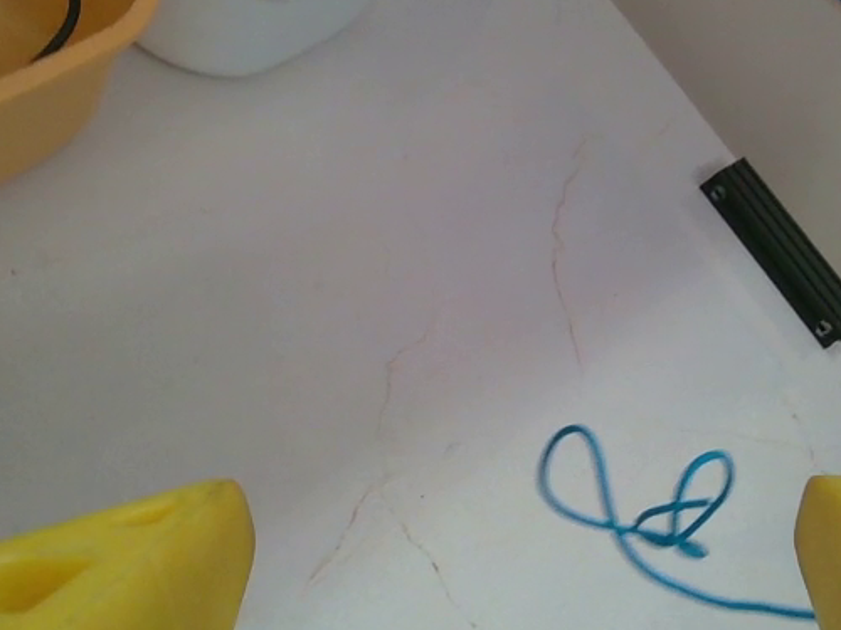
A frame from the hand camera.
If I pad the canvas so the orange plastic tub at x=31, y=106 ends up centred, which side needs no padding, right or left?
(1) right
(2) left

(1)

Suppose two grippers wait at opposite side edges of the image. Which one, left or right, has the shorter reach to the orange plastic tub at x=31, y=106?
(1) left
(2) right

(1)

